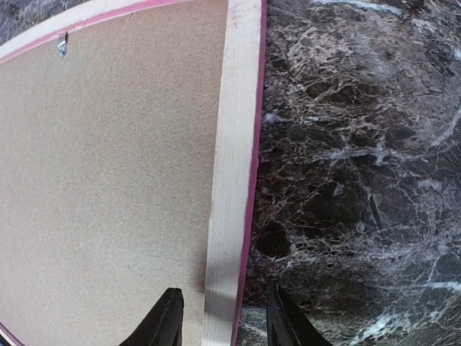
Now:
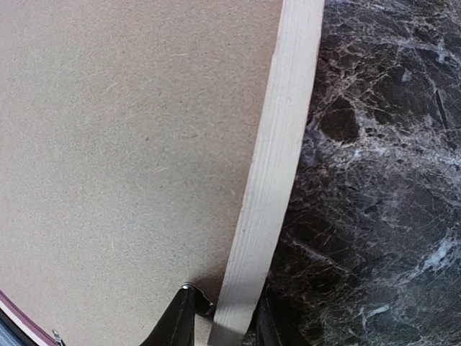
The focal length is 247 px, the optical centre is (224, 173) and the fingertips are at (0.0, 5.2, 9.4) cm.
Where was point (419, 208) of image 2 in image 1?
[352, 297]
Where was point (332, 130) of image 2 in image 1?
[266, 248]
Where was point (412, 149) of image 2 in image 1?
[342, 254]
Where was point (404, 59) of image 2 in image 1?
[336, 173]
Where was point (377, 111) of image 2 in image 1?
[307, 228]
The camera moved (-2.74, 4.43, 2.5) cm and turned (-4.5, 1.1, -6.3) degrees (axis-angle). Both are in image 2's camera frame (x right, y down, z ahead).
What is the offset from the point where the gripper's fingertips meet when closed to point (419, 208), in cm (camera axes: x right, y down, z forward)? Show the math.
Same point in image 1: (352, 297)
Lens distortion: too large to triangulate
Depth ≈ 8.0 cm
Right of the camera ≈ 8.2 cm
Down from the camera ≈ 1.5 cm
Offset = (right, down, depth) - fingertips = (8.2, 1.5, 8.0) - (0.0, 5.2, 9.4) = (8.2, -3.7, -1.4) cm
If I closed now, would that point be between the fingertips? no
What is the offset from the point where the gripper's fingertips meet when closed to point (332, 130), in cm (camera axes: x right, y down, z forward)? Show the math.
Same point in image 1: (266, 248)
Lens distortion: significant, but it mostly cancels in the depth
With the camera's turn undone = (266, 248) rotated by (4.5, -1.1, 6.3) degrees = (253, 231)
Parallax in y = 231 - 130 = 101 px
Pixels from centre = 231 - 173 = 58 px
Depth = (focal length · move down - pixels from centre · move ahead) / parallax = (247 · 4.43 - 58 · 2.5) / 101 = (1094.21 - 145) / 101 = 949.21 / 101 = 9.4 cm
Right of the camera ≈ 4.4 cm
Down from the camera ≈ -1.8 cm
Offset = (right, down, depth) - fingertips = (4.4, -1.8, 9.4) - (0.0, 5.2, 9.4) = (4.4, -7.0, 0.0) cm
If I closed now, would that point be between the fingertips? no
